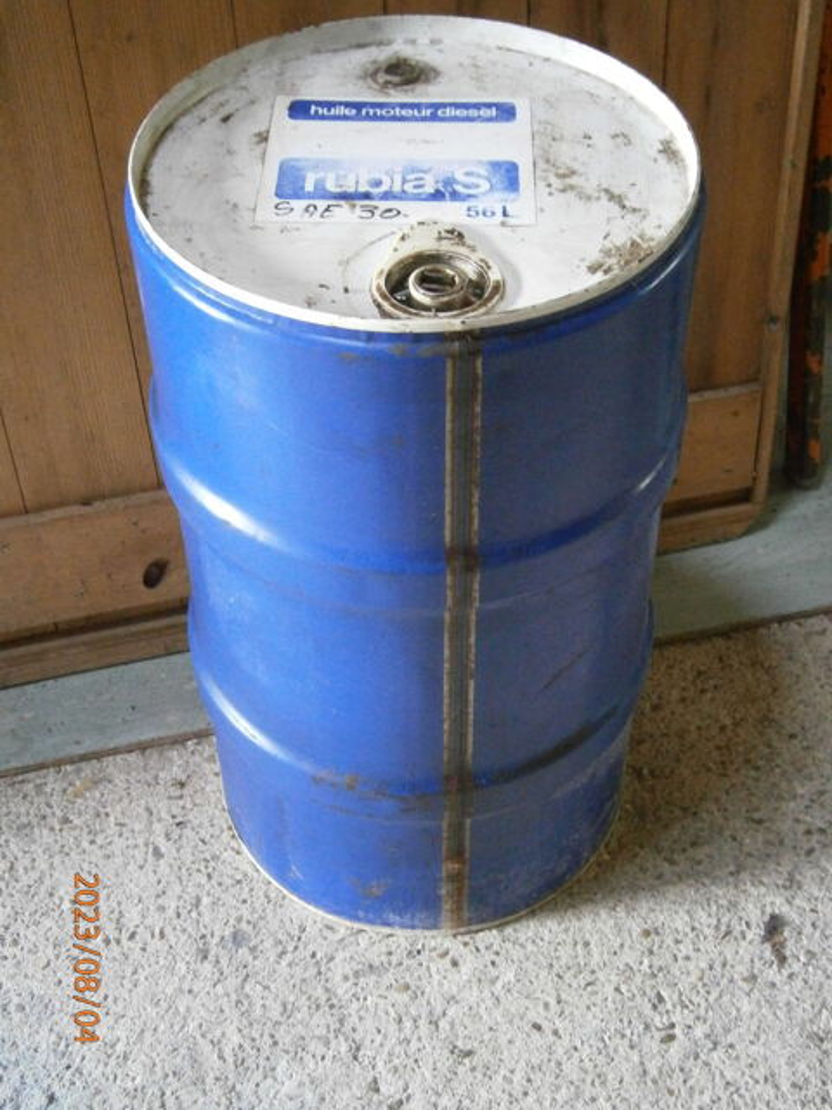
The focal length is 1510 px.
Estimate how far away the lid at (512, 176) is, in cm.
99.1
